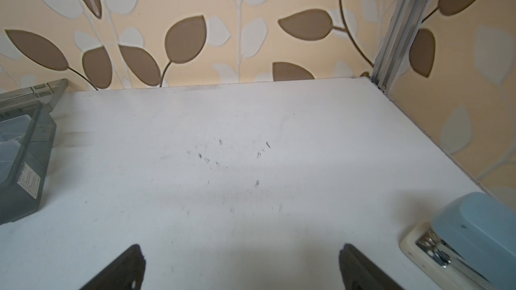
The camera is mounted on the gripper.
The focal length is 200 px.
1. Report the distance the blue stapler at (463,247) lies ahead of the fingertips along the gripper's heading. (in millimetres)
31 millimetres in the pointing direction.
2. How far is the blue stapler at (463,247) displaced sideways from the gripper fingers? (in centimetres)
It's 15 centimetres to the right.
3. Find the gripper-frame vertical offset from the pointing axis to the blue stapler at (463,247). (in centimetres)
Move 3 centimetres down.
